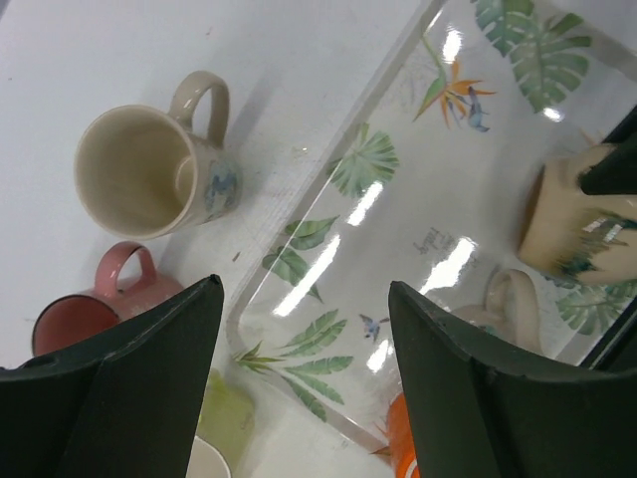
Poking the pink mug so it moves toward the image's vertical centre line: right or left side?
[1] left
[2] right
1
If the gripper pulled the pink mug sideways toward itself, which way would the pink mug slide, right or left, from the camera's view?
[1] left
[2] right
2
